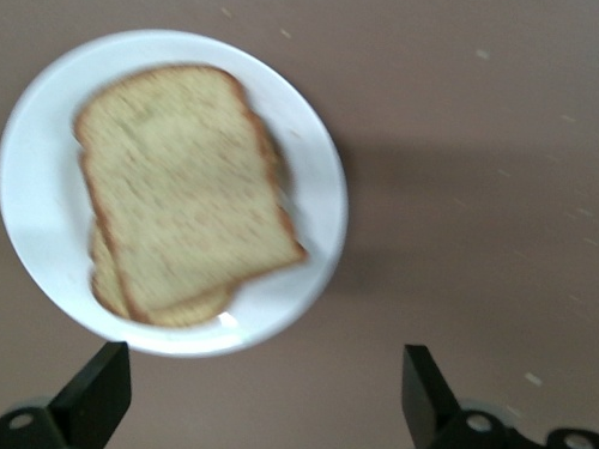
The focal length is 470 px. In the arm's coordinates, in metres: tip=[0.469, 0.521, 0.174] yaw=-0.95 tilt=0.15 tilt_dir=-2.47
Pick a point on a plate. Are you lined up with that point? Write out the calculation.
Plate: at (47, 212)
Spot straight below the gripper: (280, 226)
Error right in the image ~ -0.154 m
Error up in the image ~ 0.007 m
Image right, in the arm's axes = (cos(yaw), sin(yaw)) = (cos(-0.95), sin(-0.95)) = (0.582, -0.813)
Image up, in the arm's axes = (-sin(yaw), cos(yaw)) = (0.813, 0.582)
Move = error right * image right + error up * image up = -0.154 * (0.582, -0.813) + 0.007 * (0.813, 0.582) = (-0.084, 0.129) m
Goal = tip + move = (0.469, 0.521) + (-0.084, 0.129) = (0.385, 0.650) m
Length of the move = sqrt((-0.084)**2 + 0.129**2) = 0.154 m
Lined up (within 0.02 m)? 0.154 >= 0.02, so no
